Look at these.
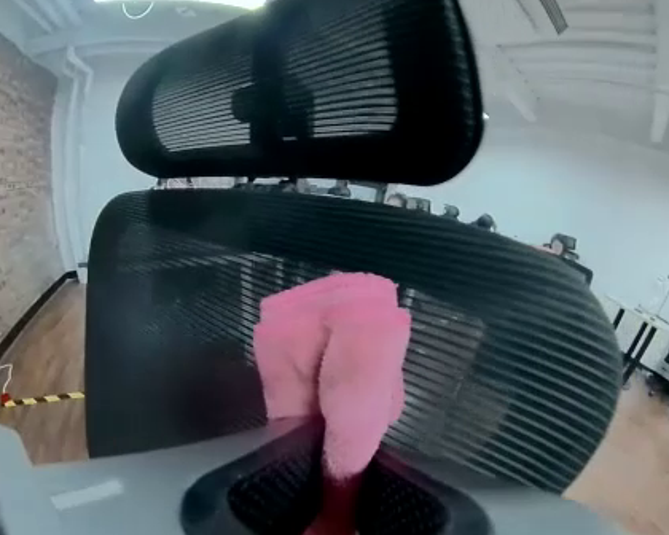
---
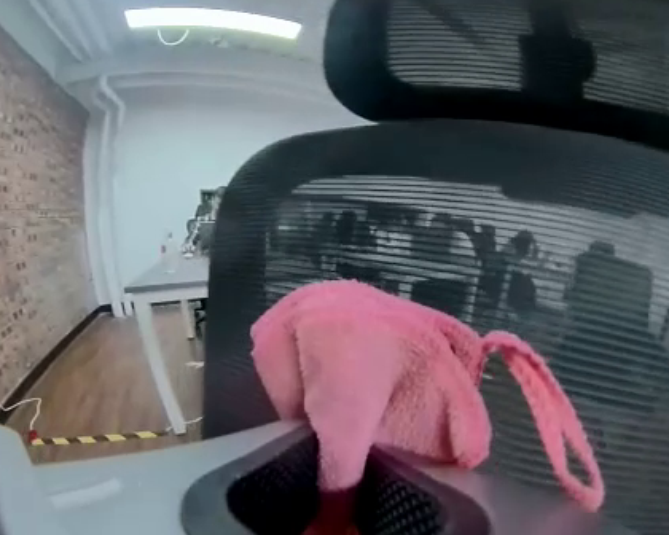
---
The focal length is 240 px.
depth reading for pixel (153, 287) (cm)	75
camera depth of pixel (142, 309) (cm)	75
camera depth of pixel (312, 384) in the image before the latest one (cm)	9
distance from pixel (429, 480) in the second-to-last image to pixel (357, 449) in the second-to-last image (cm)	3
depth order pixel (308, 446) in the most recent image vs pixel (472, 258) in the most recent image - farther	pixel (472, 258) in the most recent image
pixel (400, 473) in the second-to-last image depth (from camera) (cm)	6
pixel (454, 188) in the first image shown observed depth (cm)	365
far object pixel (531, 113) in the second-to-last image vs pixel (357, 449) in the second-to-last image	pixel (531, 113) in the second-to-last image
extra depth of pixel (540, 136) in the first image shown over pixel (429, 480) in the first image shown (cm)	244
